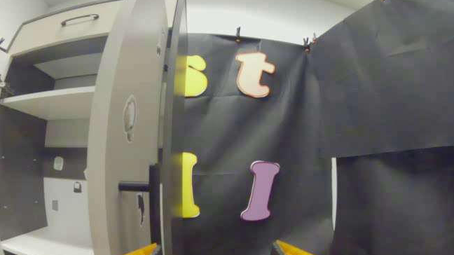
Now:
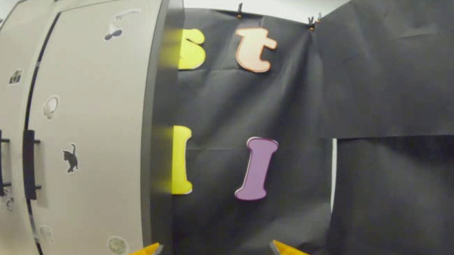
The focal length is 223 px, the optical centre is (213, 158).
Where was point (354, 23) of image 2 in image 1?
[347, 42]
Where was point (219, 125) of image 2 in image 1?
[223, 150]
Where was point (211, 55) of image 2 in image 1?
[213, 82]
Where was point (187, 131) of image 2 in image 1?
[193, 157]
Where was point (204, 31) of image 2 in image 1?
[205, 58]
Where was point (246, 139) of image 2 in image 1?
[249, 163]
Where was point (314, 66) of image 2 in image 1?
[311, 88]
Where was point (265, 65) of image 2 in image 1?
[265, 90]
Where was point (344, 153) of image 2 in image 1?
[343, 172]
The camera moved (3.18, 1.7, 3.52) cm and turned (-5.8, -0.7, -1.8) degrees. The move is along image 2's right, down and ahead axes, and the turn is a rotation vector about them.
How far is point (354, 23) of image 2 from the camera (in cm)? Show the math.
In image 1: (347, 42)
Lens distortion: too large to triangulate
Depth ≈ 57.9 cm
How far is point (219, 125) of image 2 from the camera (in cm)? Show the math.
In image 1: (223, 150)
Lens distortion: too large to triangulate
Depth ≈ 86.5 cm
